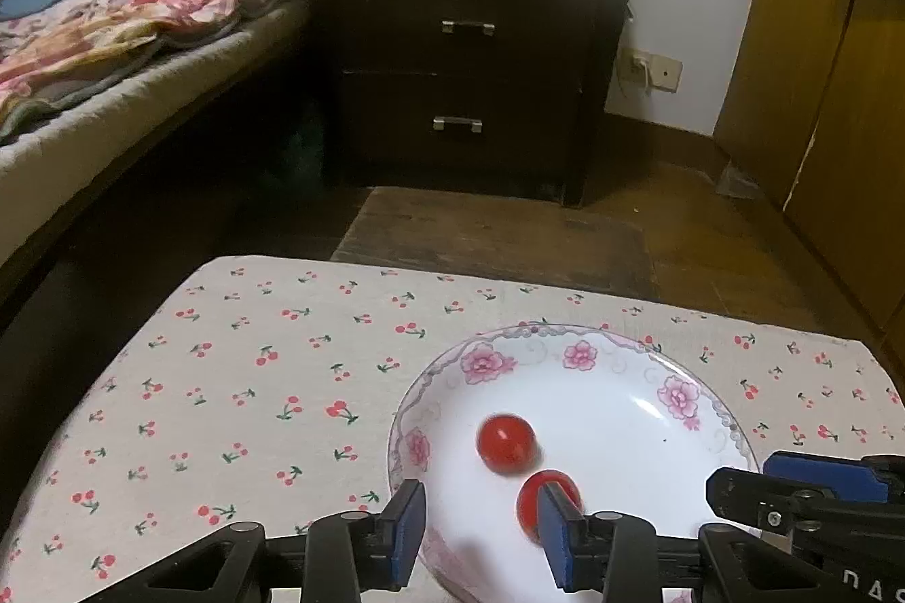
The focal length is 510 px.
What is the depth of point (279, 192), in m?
0.777
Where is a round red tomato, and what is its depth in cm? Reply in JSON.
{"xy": [506, 440], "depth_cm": 24.3}
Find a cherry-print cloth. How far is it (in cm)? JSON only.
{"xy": [254, 400], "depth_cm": 27.5}
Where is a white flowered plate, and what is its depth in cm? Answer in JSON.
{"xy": [616, 415], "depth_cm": 28.8}
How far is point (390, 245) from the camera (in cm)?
41.9
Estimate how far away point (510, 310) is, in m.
0.346
